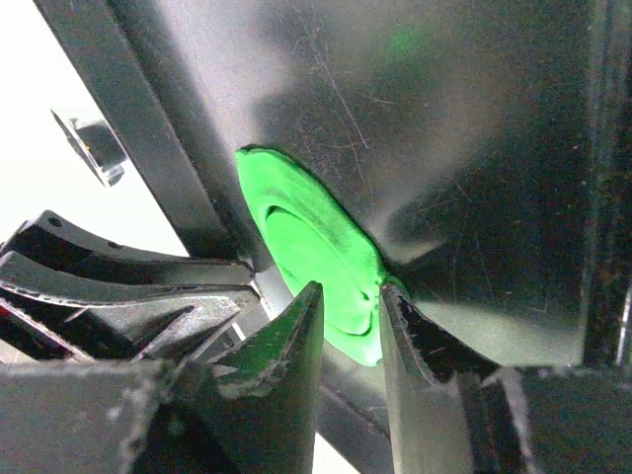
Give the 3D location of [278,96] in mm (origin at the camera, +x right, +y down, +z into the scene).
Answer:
(-11, -43, 132)

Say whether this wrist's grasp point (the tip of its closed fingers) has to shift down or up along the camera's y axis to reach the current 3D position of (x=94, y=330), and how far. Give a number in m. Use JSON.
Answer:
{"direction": "down", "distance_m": 0.030}

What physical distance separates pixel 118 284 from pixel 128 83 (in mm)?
102

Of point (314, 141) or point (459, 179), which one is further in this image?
point (314, 141)

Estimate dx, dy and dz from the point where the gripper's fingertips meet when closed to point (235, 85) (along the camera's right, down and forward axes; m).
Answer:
(-0.040, -0.071, 0.001)

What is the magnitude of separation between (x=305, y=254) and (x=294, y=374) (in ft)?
0.305

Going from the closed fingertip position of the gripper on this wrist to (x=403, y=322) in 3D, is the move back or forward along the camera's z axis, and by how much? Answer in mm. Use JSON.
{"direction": "back", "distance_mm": 48}

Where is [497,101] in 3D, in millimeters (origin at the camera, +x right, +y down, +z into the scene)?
(33, -25, 74)

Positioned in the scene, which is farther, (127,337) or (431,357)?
(127,337)

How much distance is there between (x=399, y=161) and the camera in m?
0.105

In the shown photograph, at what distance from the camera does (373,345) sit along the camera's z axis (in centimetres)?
17.9

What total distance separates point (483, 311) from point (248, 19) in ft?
0.343

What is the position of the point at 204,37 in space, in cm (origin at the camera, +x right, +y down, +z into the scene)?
(-3.7, -6.8, 14.8)

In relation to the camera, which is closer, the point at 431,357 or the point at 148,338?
the point at 431,357

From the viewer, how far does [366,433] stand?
0.281 meters

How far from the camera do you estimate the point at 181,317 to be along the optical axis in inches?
9.42

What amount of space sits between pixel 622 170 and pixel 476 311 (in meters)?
0.062

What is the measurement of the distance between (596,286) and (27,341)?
0.788ft

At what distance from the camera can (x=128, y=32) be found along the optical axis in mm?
201

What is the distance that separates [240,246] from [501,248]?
0.639 ft

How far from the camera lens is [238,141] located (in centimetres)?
17.7

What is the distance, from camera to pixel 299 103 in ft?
0.411

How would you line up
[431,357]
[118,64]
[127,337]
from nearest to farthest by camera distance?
[431,357] < [118,64] < [127,337]

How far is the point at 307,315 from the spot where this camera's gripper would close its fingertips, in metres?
0.040

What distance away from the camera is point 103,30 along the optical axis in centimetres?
20.4

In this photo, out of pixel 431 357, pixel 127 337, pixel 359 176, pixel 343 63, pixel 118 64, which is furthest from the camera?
pixel 127 337

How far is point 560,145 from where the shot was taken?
0.226 feet
